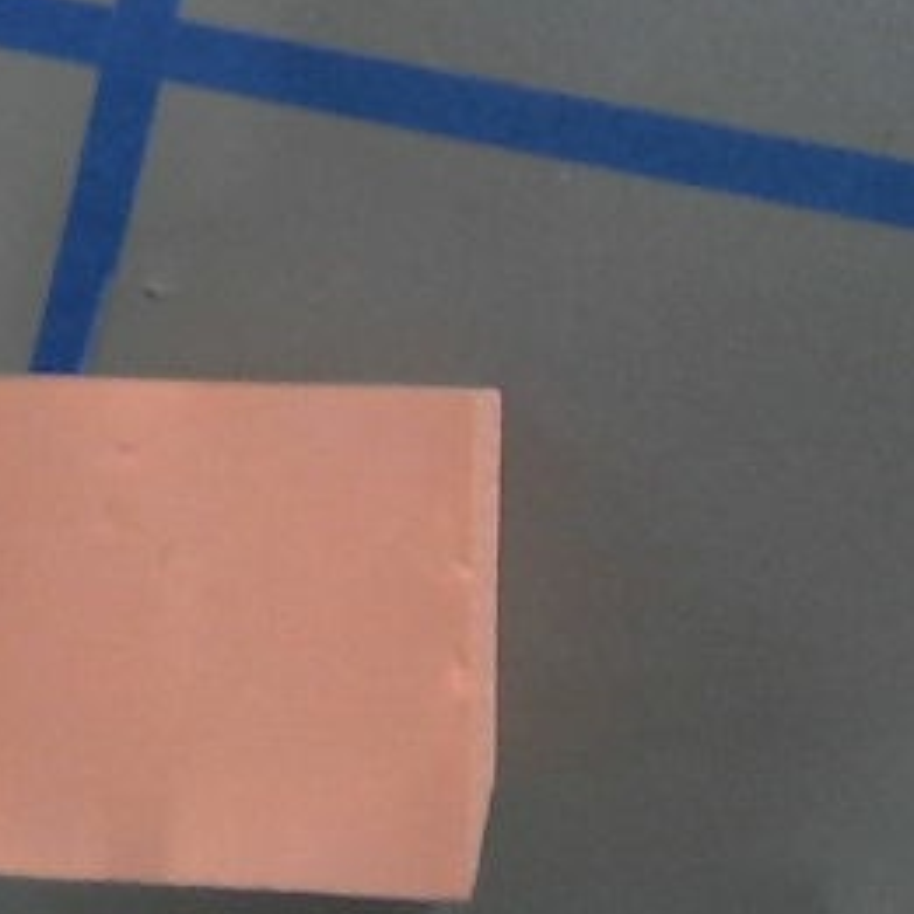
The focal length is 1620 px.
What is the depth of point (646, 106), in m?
0.25
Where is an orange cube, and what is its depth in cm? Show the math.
Location: (229, 583)
Edges: (217, 884), (235, 384)
Size in pixels = sqrt((235 - 217)**2 + (884 - 384)**2) = 500 px
Physical size ~ 5.9 cm
Depth = focal length * physical size / size in pixels = 1620 * 5.9 / 500 = 19.1 cm
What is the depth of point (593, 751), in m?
0.24
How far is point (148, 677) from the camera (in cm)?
19.3
